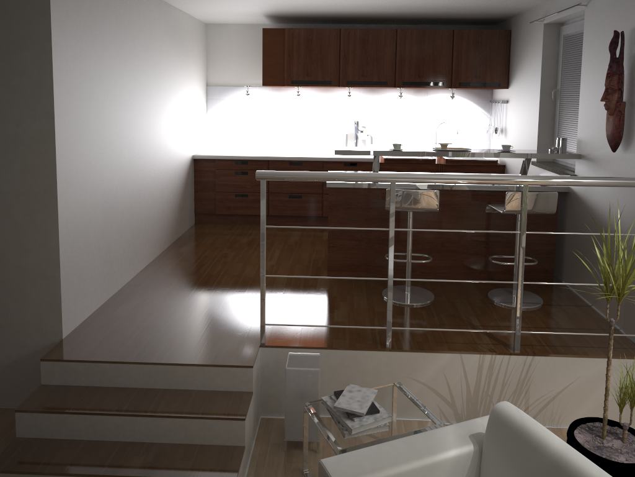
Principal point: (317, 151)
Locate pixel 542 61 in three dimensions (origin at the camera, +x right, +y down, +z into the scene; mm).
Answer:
(2063, -827, 4984)

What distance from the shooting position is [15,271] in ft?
10.7

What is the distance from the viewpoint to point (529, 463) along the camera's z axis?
1933mm

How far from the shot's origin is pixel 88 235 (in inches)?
143

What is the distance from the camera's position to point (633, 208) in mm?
3391

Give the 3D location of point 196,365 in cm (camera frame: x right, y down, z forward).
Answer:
(-67, 119, 302)

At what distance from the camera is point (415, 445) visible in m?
2.14

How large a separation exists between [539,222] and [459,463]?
268 centimetres

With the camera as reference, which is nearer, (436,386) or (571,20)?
(436,386)

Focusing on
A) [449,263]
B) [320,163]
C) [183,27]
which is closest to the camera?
[449,263]

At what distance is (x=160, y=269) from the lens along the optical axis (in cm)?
462

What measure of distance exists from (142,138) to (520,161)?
3.67 m

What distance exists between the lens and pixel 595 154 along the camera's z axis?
3914 mm

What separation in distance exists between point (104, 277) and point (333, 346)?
5.77 ft

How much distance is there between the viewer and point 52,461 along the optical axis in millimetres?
2648

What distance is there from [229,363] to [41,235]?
1.36 metres

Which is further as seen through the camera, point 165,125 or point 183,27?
point 183,27

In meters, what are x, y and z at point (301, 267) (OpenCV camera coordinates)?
(-0.14, 1.01, 4.73)

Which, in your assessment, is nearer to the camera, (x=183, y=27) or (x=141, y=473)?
(x=141, y=473)

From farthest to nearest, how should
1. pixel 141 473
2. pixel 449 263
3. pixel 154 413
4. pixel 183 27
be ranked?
pixel 183 27 → pixel 449 263 → pixel 154 413 → pixel 141 473

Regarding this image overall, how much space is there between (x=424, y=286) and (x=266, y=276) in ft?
5.23

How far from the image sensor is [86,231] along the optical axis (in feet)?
11.8

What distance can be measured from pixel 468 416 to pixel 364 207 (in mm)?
1718
